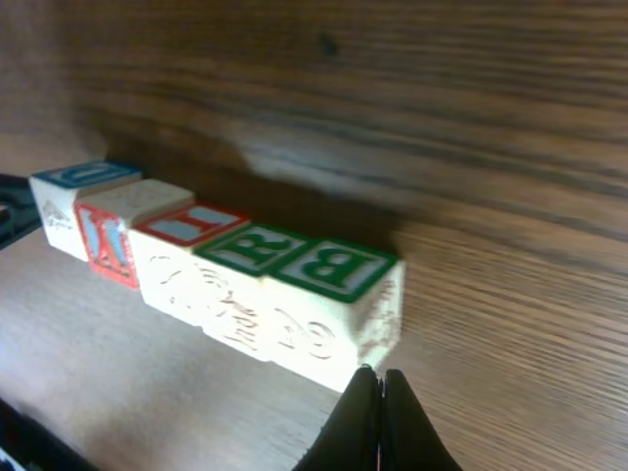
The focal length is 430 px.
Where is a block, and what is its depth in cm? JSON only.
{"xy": [64, 183], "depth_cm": 16.0}
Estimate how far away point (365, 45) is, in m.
0.11
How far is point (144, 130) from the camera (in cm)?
16.8
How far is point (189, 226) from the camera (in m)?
0.14
